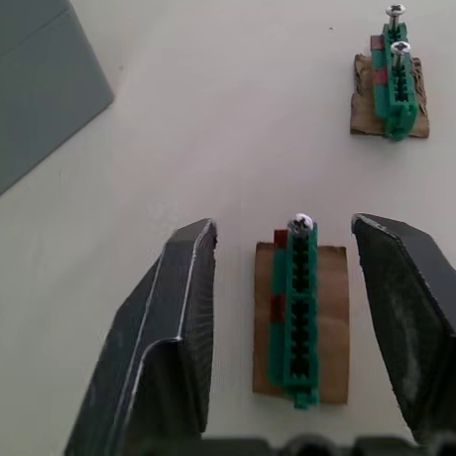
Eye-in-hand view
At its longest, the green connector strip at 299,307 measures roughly 4.8 centimetres.
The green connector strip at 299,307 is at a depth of 10.5 centimetres.
